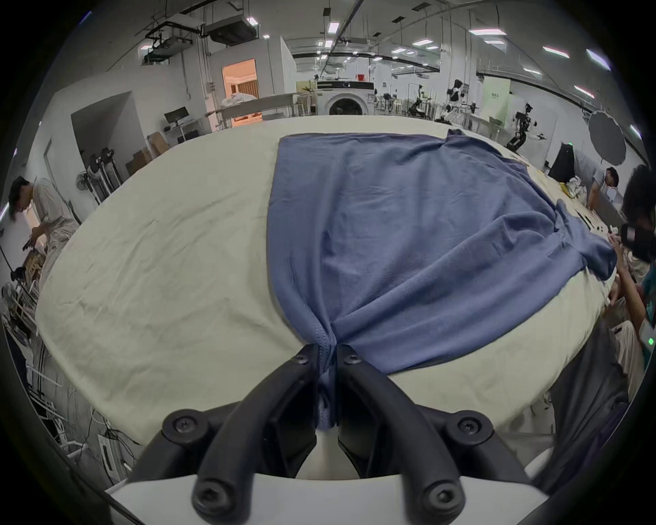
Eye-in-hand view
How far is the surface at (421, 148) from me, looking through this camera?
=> Estimated at 32.5 centimeters.
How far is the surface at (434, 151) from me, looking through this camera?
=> Estimated at 33.0 centimeters.
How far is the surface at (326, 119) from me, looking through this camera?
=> Estimated at 66.3 centimeters.
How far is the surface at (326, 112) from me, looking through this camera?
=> Estimated at 160.3 centimeters.
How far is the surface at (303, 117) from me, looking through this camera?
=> Estimated at 75.4 centimeters.
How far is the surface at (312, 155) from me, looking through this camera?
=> Estimated at 31.2 centimeters.
